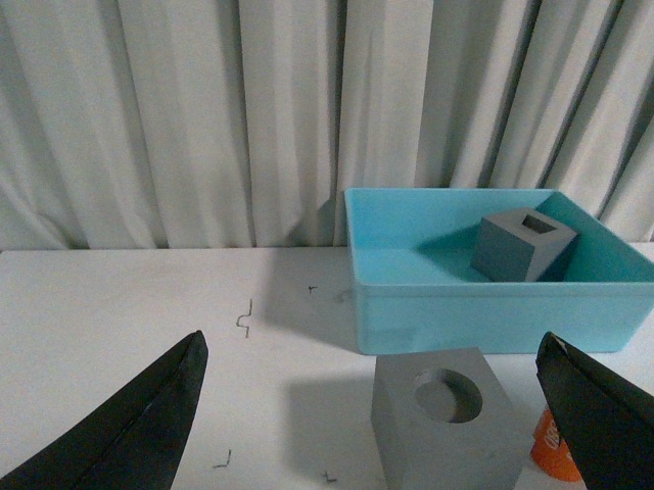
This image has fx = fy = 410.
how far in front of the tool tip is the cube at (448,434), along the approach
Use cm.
9.8 cm
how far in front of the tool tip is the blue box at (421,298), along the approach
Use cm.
23.9 cm
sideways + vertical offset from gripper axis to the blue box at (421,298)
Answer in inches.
right: 3.2 in, down: 6.5 in
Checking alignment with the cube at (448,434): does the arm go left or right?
right
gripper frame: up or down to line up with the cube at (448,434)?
down
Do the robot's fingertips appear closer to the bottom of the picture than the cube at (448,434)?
no
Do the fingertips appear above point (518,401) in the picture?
yes
